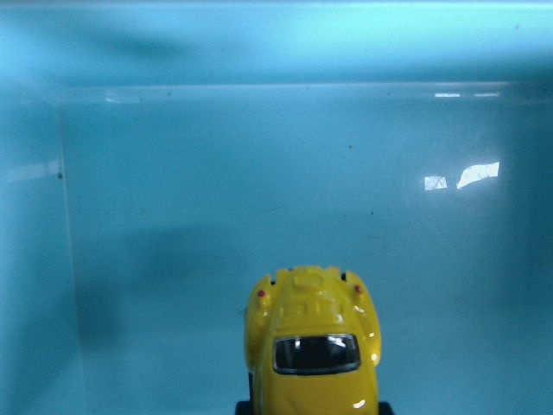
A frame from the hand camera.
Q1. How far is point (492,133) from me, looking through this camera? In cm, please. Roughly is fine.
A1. 23

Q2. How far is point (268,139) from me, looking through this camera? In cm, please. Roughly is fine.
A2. 22

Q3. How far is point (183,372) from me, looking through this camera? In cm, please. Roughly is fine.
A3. 23

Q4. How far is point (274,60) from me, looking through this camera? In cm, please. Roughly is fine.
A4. 17

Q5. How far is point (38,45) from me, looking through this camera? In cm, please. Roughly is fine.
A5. 15

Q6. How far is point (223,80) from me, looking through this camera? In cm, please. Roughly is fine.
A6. 20

